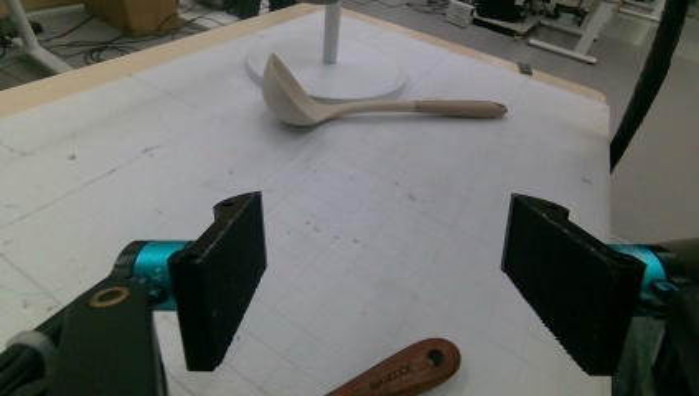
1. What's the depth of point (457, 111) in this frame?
41.5 cm
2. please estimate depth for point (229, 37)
51.3 cm
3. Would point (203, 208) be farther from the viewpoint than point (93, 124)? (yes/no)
No
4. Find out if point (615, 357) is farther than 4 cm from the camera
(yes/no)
Yes
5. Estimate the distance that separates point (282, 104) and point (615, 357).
30.0 cm
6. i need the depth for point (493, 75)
54.5 cm
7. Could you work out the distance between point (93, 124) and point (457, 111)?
37.3 cm
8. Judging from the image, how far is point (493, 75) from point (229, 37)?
39.6 cm
